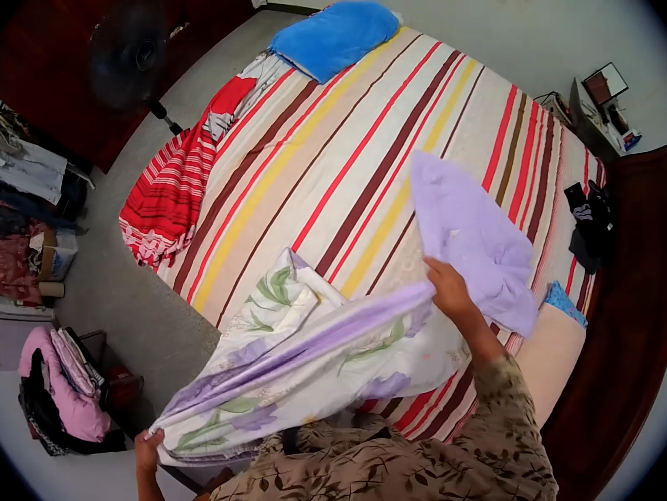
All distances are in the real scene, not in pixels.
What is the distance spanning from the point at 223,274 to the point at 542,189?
1356mm

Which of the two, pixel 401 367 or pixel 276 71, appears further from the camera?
pixel 276 71

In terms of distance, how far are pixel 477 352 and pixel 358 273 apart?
18.67 inches

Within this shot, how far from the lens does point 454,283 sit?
1.594ft

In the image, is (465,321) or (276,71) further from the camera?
(276,71)

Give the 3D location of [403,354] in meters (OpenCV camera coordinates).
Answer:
(0.215, 0.321, 0.726)

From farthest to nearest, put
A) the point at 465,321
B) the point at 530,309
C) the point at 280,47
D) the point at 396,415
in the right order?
the point at 280,47 → the point at 396,415 → the point at 530,309 → the point at 465,321

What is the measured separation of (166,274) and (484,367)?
1045mm

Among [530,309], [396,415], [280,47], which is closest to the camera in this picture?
[530,309]

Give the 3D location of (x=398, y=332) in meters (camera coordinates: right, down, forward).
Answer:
(0.157, 0.198, 0.584)

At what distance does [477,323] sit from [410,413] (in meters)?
0.57

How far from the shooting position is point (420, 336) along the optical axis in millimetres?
769

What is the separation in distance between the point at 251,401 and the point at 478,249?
0.80 m

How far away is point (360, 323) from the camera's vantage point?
507 mm

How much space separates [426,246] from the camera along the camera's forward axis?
0.58 meters

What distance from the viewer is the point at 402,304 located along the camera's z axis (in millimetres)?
498

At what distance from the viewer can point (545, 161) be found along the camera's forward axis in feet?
2.80

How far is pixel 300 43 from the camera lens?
0.83 m

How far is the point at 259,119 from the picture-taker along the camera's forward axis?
2.920 ft

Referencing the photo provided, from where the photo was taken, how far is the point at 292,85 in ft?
3.01

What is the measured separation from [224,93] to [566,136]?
1770mm

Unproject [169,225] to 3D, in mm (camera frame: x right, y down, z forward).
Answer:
(-595, -83, 792)

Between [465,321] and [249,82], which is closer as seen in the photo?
[465,321]
